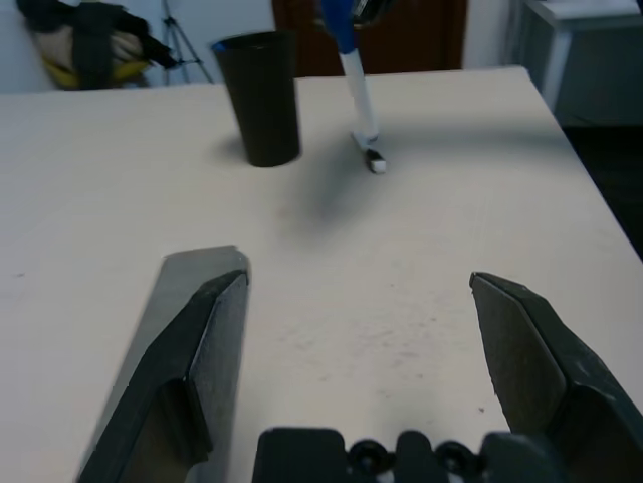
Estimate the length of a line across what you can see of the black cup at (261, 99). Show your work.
Physical span ~ 12.9 cm
Endpoints: (251, 35), (272, 165)
Span in pixels = sqrt((272 - 251)**2 + (165 - 35)**2) = 132 px
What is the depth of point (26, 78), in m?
1.474
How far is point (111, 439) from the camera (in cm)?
6.1
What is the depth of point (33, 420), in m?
0.196
